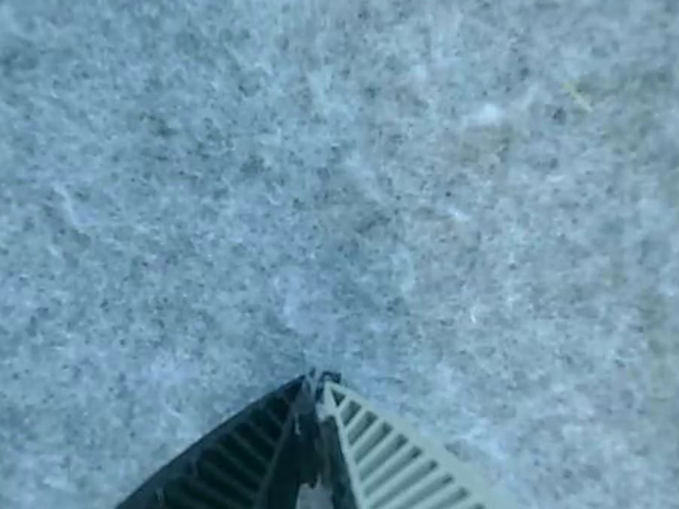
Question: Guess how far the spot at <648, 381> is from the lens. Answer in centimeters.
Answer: Depth: 11.5 centimeters.

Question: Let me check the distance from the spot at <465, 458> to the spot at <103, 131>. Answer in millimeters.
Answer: Around 92 millimeters.

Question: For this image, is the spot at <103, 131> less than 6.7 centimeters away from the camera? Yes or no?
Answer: no

